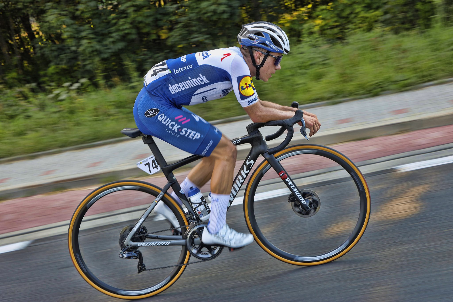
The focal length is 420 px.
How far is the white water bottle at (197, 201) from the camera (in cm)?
319.5
